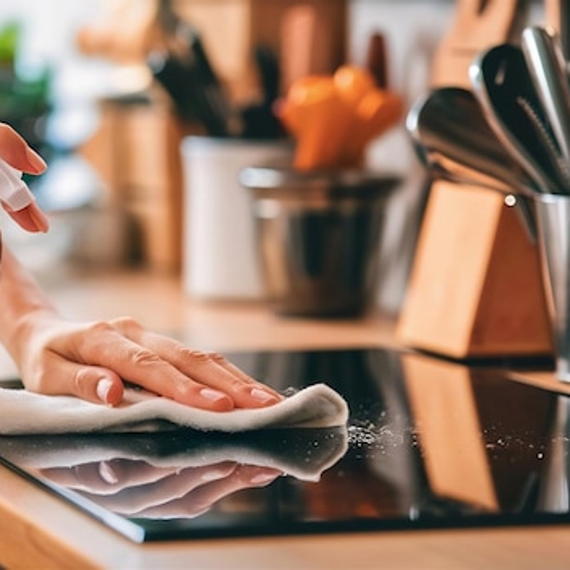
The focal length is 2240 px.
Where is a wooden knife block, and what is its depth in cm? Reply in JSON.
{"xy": [475, 280], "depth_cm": 185.3}
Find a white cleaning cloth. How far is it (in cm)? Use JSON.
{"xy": [153, 413], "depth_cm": 145.6}
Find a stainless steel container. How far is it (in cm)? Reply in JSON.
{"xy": [567, 279], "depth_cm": 168.3}
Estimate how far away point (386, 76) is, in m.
2.235
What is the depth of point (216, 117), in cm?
232.2
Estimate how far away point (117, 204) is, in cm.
272.6
